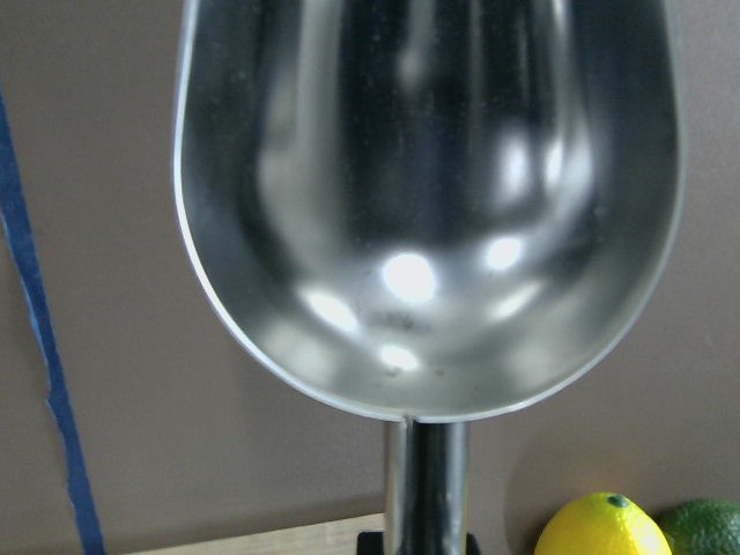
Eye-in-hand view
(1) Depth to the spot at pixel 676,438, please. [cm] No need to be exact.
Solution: Depth: 28 cm.
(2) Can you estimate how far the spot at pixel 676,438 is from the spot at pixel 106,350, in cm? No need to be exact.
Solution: Estimated: 28 cm.
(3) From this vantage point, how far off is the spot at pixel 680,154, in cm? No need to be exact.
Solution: About 15 cm.
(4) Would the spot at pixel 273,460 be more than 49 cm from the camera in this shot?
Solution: no
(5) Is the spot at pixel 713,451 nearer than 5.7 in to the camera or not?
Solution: no
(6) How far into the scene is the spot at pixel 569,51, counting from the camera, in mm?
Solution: About 140 mm from the camera.
